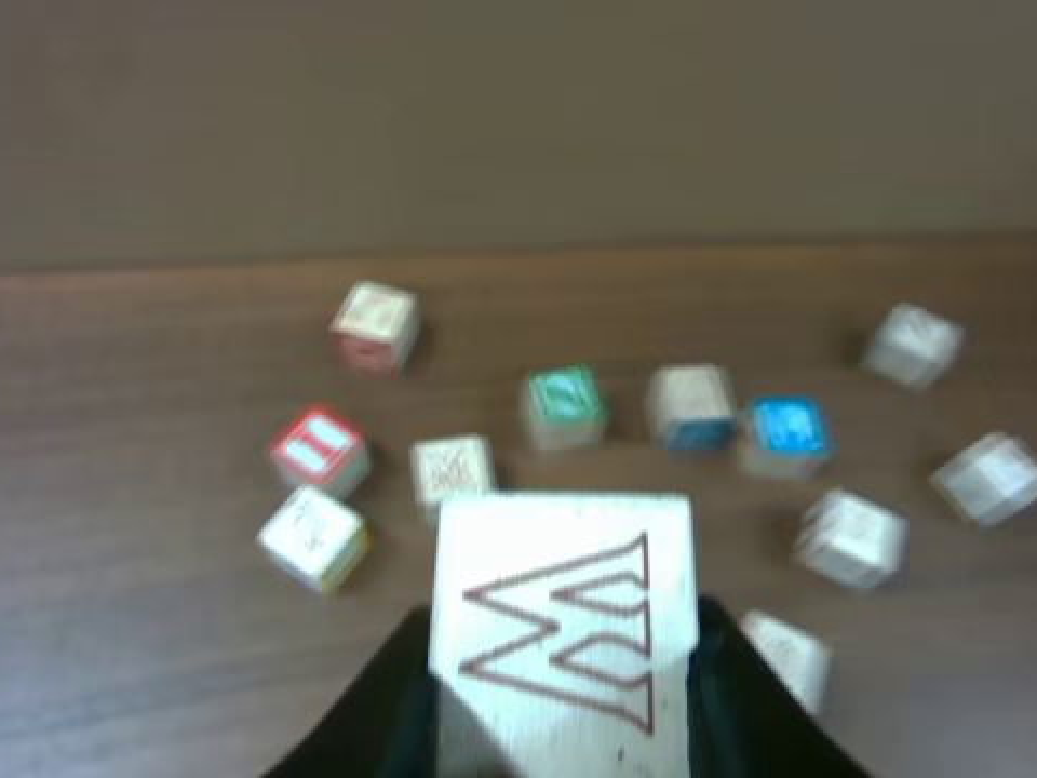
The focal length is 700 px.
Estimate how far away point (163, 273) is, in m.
0.39
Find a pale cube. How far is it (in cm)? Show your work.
Position in the image: (992, 478)
Edge pixels: (958, 509), (1029, 452)
Size in pixels = sqrt((1029 - 958)^2 + (509 - 452)^2) = 91 px
True size ≈ 4.5 cm
Distance from the camera = focal length * true size / size in pixels = 700 * 4.5 / 91 = 34.6 cm
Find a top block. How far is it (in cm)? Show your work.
Position in the image: (374, 327)
Edge pixels: (357, 367), (393, 288)
Size in pixels = sqrt((393 - 357)^2 + (367 - 288)^2) = 87 px
True size ≈ 4.6 cm
Distance from the camera = focal length * true size / size in pixels = 700 * 4.6 / 87 = 37.0 cm
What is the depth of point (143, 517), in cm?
32.0
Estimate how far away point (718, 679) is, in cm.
7.2
